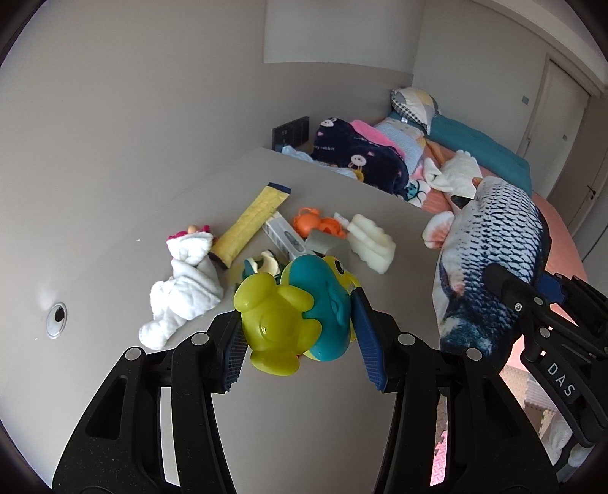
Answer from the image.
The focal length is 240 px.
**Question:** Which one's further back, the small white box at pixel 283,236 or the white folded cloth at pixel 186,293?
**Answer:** The small white box

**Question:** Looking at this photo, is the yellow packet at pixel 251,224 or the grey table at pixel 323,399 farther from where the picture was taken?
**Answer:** The yellow packet

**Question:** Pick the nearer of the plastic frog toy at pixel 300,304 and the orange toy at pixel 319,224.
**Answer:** The plastic frog toy

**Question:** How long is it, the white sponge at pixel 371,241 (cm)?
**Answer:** 8 cm

